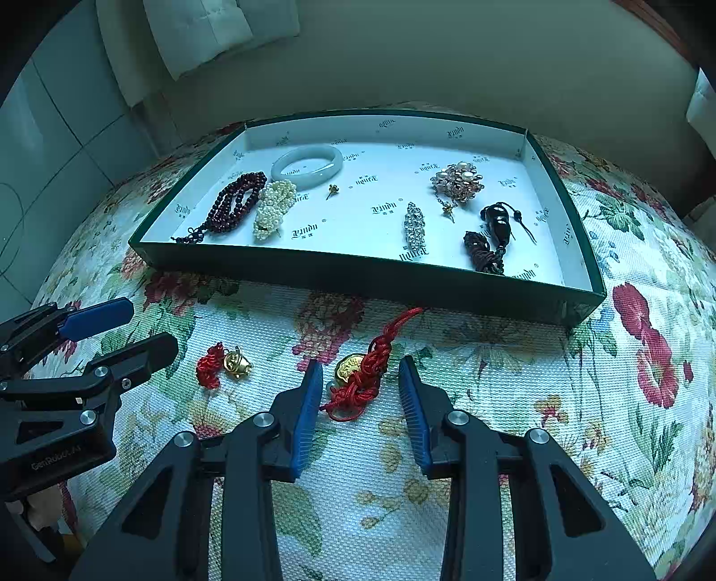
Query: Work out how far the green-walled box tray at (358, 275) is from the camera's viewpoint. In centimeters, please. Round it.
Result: 13
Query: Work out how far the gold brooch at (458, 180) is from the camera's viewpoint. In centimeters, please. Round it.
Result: 18
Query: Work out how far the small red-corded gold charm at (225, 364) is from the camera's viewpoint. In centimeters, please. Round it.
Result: 13
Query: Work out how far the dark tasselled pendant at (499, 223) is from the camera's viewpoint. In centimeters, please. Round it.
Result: 16
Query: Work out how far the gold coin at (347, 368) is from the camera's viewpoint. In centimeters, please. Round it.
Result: 13
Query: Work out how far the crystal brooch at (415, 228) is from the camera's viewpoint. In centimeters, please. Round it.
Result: 17
